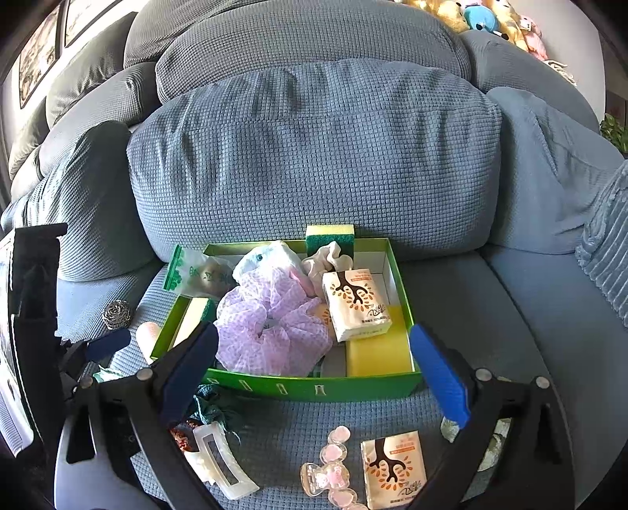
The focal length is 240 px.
Prompt: Teleop here, how wide is the purple cloth so I can set the jaws?
Response: Just about 10.3 cm.

Prompt: Which one is farther, camera-wise: the green box or the purple cloth?
Response: The green box, I'd say.

Prompt: How far does the camera sit from the big cushion located at <391, 149>?
Response: The big cushion located at <391, 149> sits about 28.3 cm away.

